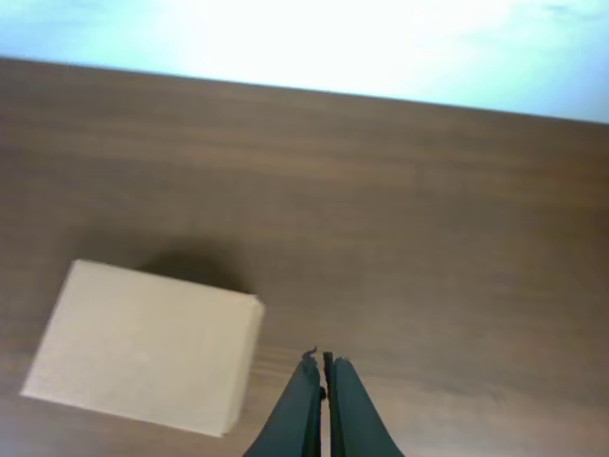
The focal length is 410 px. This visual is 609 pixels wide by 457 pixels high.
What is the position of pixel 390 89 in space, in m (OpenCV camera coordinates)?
(0.131, -0.212, 0.621)

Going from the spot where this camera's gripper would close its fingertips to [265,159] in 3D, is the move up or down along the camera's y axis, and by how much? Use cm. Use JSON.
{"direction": "up", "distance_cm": 13.5}

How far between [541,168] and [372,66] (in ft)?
0.970

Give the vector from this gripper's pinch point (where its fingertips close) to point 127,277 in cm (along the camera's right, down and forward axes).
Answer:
(-18.9, 1.7, 34.4)

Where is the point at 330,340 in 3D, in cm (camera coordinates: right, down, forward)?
(3.3, 14.0, 51.5)

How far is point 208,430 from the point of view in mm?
384

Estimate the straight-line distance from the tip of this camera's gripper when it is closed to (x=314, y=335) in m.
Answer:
0.435

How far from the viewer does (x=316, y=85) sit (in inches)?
25.06

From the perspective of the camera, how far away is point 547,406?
1.603 ft

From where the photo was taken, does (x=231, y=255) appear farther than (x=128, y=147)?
No

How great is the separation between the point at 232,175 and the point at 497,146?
15.74 inches

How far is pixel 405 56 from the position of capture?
556 millimetres

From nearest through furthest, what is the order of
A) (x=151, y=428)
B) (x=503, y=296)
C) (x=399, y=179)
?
1. (x=151, y=428)
2. (x=503, y=296)
3. (x=399, y=179)

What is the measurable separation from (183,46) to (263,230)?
0.288 m

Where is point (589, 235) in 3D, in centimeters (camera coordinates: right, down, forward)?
(40.8, 1.0, 56.4)

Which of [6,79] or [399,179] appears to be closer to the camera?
[399,179]

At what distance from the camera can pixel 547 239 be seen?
56.1 centimetres

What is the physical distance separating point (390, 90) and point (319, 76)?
11.1 centimetres

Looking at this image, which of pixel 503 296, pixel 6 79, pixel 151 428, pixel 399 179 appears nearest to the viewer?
pixel 151 428

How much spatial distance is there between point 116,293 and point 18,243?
0.734 ft

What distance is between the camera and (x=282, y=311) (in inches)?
20.77

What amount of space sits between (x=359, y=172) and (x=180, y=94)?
0.299 metres

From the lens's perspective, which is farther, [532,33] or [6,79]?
[6,79]

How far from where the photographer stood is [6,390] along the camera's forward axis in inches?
19.56

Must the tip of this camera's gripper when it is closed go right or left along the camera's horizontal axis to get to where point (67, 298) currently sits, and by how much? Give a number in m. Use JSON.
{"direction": "left", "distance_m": 0.247}

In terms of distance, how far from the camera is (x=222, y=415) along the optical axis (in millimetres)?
389

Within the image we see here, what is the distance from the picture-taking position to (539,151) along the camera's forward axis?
1.997 feet
